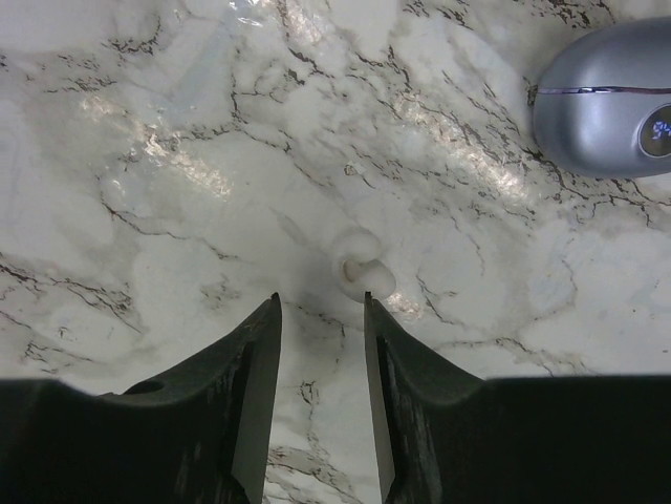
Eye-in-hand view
Prompt: How far into the scene is the spot at pixel (634, 298), counting from the camera in cm? Number only.
Response: 17.5

Prompt: Depth estimate for the spot at pixel (51, 274), please. (Unit: cm) Number only.
Response: 16.4

Prompt: Need depth of the spot at pixel (619, 288) from the camera. (Unit: cm) Number only.
Response: 17.3

Prompt: How far back from the lens is the spot at pixel (58, 290) in cm? Number only.
Response: 16.7

Prompt: the camera and the spot at pixel (321, 111) less than 9 centimeters apart? Yes or no?
Response: no

Prompt: What depth does the camera see the spot at pixel (224, 206) at in cm? Number only.
Response: 15.6

Prompt: I'm wondering how far the spot at pixel (243, 238) is from the spot at pixel (58, 290). (Unit: cm) Number only.
Response: 8.1

Prompt: Depth reading at the spot at pixel (243, 238) in cm? Number only.
Response: 16.1

